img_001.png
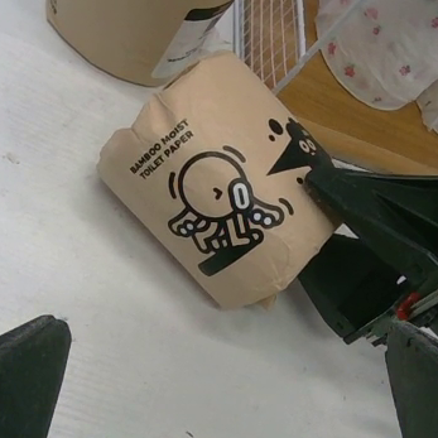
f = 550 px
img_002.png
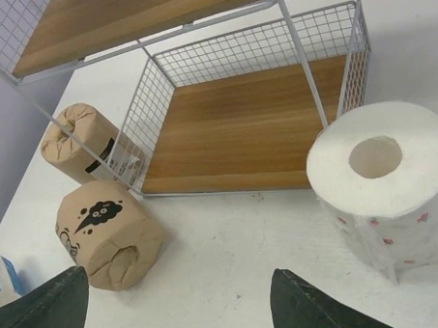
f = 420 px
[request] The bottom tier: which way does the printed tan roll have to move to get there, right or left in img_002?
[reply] right
